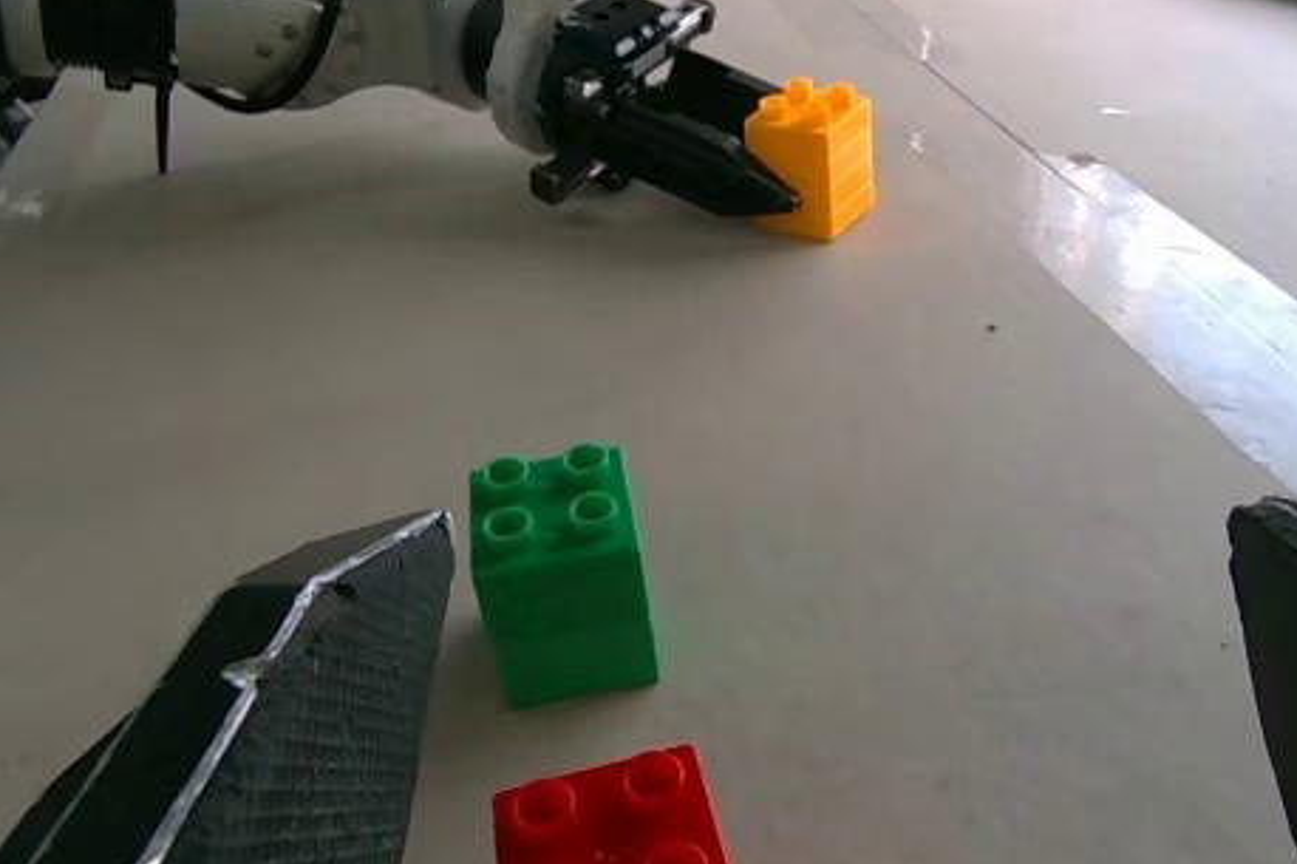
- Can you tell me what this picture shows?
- A robot arm holds a yellow-orange toy block on a grey surface, with green and red blocks nearer the camera between the dark fingers of another gripper.
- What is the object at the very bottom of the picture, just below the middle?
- A red toy building block
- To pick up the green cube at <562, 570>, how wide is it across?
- ~30mm
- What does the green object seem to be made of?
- Shiny plastic
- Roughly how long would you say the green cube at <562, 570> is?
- ~48mm
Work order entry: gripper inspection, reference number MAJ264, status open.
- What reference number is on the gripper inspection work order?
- The reference number is MAJ264.
